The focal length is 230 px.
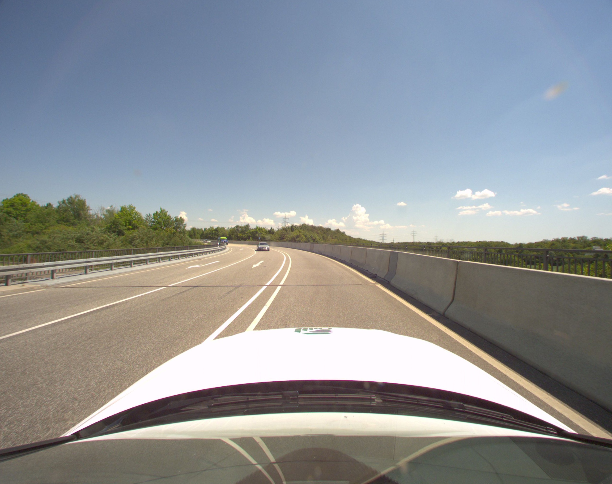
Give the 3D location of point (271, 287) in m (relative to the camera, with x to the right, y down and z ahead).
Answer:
(-1.33, 1.59, 7.85)

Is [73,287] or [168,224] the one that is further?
[168,224]

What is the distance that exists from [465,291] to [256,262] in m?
15.1

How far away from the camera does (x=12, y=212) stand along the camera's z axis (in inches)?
2513

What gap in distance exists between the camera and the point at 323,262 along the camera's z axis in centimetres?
1752

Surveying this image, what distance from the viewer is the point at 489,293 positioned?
151 inches

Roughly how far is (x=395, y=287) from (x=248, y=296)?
4.76 m

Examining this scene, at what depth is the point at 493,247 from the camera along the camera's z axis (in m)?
7.71

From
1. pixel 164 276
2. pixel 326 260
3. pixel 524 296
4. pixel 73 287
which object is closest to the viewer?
pixel 524 296

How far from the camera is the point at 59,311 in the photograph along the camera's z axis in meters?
5.24

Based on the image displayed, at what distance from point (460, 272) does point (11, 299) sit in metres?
11.6

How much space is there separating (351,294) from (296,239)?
5703cm

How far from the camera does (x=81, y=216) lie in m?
77.1

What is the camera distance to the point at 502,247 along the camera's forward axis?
7273 mm

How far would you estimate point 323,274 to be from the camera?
11001 millimetres

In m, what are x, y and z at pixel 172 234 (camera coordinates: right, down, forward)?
(-39.69, -1.84, 65.76)

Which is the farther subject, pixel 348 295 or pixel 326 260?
pixel 326 260

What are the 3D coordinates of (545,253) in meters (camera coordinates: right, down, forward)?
(6.12, 0.34, 5.97)

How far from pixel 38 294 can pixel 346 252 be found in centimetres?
1535

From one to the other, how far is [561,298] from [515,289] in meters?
0.63

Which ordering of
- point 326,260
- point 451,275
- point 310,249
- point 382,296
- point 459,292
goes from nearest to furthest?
point 459,292 → point 451,275 → point 382,296 → point 326,260 → point 310,249

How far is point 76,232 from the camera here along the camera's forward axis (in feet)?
203

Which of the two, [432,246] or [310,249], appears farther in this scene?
[310,249]
